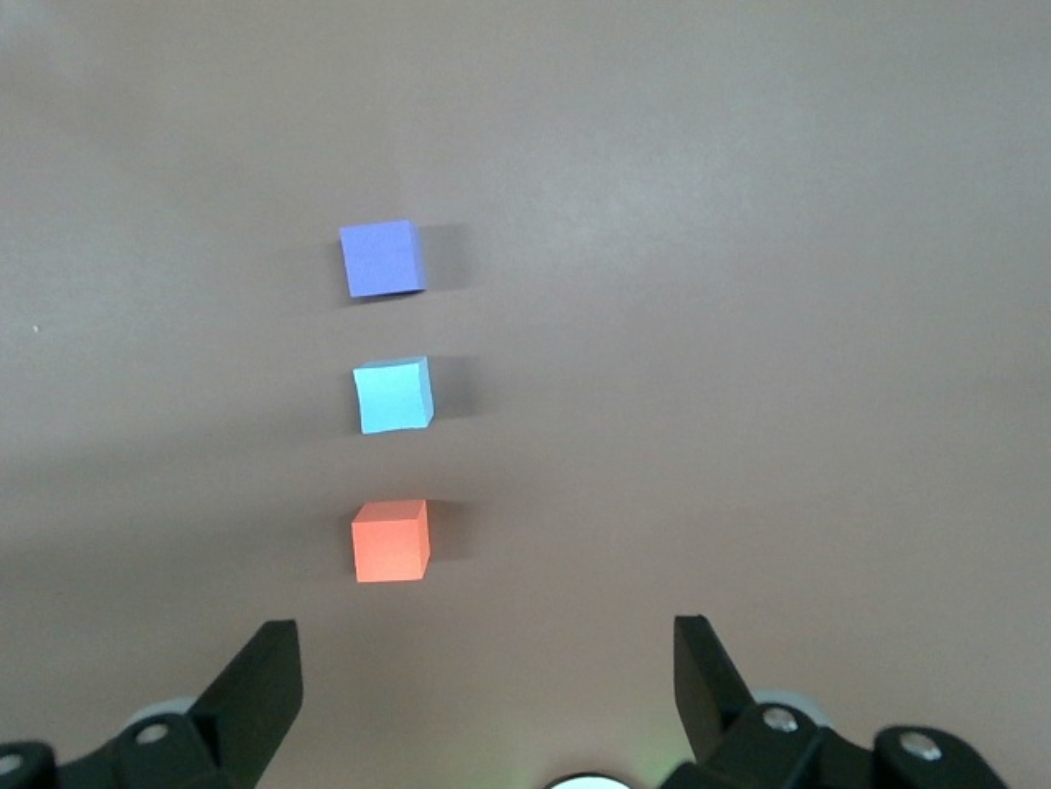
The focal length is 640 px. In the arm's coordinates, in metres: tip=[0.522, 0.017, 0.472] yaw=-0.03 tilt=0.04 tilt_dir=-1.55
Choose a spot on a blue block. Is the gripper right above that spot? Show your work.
Blue block: at (381, 253)
Where the gripper would land: (512, 382)
Offset right in the image: about -0.110 m
Offset up in the image: about 0.123 m
Image right, in the arm's axes = (cos(yaw), sin(yaw)) = (cos(-0.03), sin(-0.03)) = (1.000, -0.030)
Image up, in the arm's axes = (-sin(yaw), cos(yaw)) = (0.030, 1.000)
Move = offset right * image right + offset up * image up = -0.110 * (1.000, -0.030) + 0.123 * (0.030, 1.000) = (-0.106, 0.126) m
New position = tip + move = (0.522, 0.017) + (-0.106, 0.126) = (0.416, 0.143) m
Distance to move = sqrt((-0.106)^2 + 0.126^2) = 0.165 m
Lined up (within 0.02 m)? 0.165 >= 0.02, so no
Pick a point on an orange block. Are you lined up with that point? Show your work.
Orange block: at (388, 530)
Where the gripper would land: (512, 382)
Offset right in the image: about -0.117 m
Offset up in the image: about -0.129 m
Image right, in the arm's axes = (cos(yaw), sin(yaw)) = (cos(-0.03), sin(-0.03)) = (1.000, -0.030)
Image up, in the arm's axes = (-sin(yaw), cos(yaw)) = (0.030, 1.000)
Move = offset right * image right + offset up * image up = -0.117 * (1.000, -0.030) + (-0.129) * (0.030, 1.000) = (-0.121, -0.125) m
New position = tip + move = (0.522, 0.017) + (-0.121, -0.125) = (0.401, -0.108) m
Distance to move = sqrt((-0.121)^2 + (-0.125)^2) = 0.174 m
Lined up (within 0.02 m)? 0.174 >= 0.02, so no
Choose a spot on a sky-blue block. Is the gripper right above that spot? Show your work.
Sky-blue block: at (396, 398)
Where the gripper would land: (512, 382)
Offset right in the image: about -0.103 m
Offset up in the image: about -0.003 m
Image right, in the arm's axes = (cos(yaw), sin(yaw)) = (cos(-0.03), sin(-0.03)) = (1.000, -0.030)
Image up, in the arm's axes = (-sin(yaw), cos(yaw)) = (0.030, 1.000)
Move = offset right * image right + offset up * image up = -0.103 * (1.000, -0.030) + (-0.003) * (0.030, 1.000) = (-0.103, 0.000) m
New position = tip + move = (0.522, 0.017) + (-0.103, 0.000) = (0.419, 0.017) m
Distance to move = sqrt((-0.103)^2 + 0.000^2) = 0.103 m
Lined up (within 0.02 m)? 0.103 >= 0.02, so no
